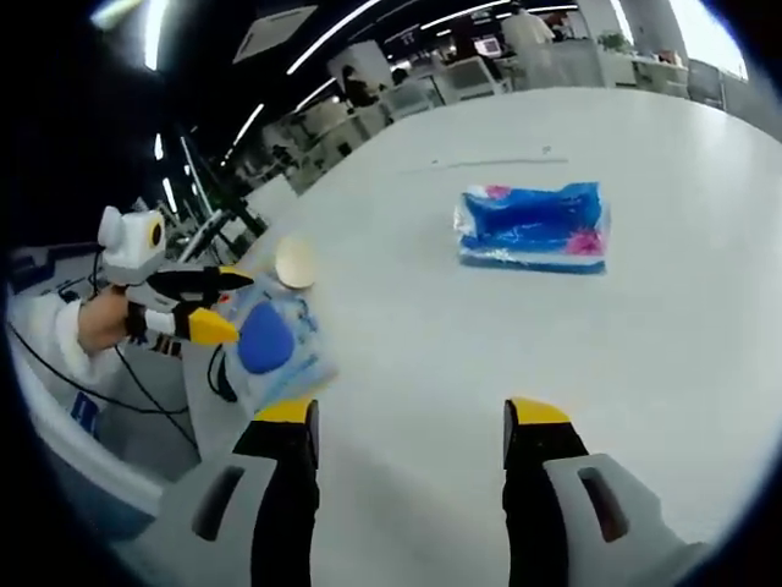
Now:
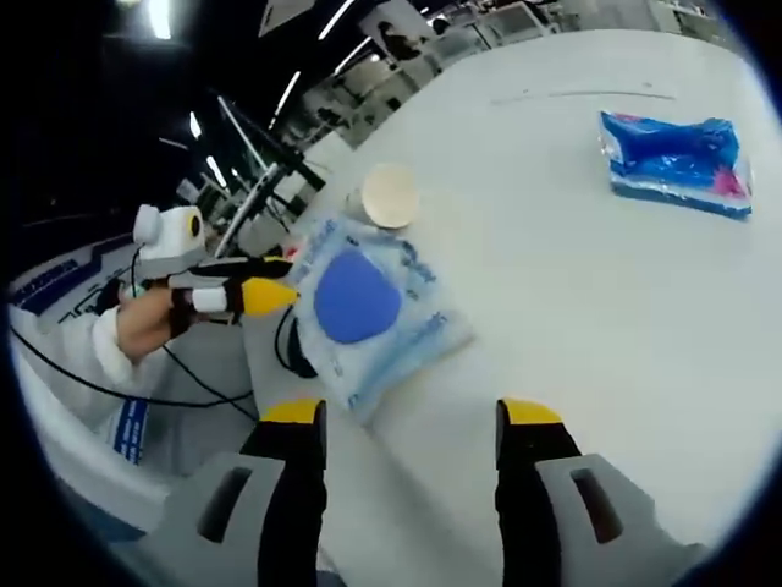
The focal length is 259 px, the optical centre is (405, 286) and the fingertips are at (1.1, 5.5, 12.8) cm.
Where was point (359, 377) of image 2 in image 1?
[261, 400]
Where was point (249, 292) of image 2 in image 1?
[194, 324]
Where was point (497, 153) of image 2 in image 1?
[385, 227]
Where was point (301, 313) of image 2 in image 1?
[228, 348]
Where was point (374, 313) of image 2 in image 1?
[275, 352]
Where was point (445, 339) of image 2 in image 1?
[317, 374]
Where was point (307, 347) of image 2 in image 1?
[230, 375]
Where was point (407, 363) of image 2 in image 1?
[290, 388]
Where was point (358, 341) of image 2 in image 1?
[264, 373]
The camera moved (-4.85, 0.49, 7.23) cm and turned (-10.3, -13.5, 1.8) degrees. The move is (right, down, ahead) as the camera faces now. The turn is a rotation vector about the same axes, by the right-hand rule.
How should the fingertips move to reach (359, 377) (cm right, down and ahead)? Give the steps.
Match in image 1: (261, 400)
Lens distortion: too large to triangulate
Depth ~ 17.1 cm
Right of the camera ~ -3.2 cm
Down from the camera ~ 6.4 cm
Offset = (right, down, depth) - fingertips = (-3.2, 6.4, 17.1) - (1.1, 5.5, 12.8) = (-4.3, 0.9, 4.3) cm
Between the fingers? no
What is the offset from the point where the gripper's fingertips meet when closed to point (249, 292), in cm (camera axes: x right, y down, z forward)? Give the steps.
Match in image 1: (194, 324)
Lens distortion: too large to triangulate
Depth ~ 17.9 cm
Right of the camera ~ -12.3 cm
Down from the camera ~ 0.5 cm
Offset = (right, down, depth) - fingertips = (-12.3, 0.5, 17.9) - (1.1, 5.5, 12.8) = (-13.4, -5.0, 5.1) cm
Between the fingers? no
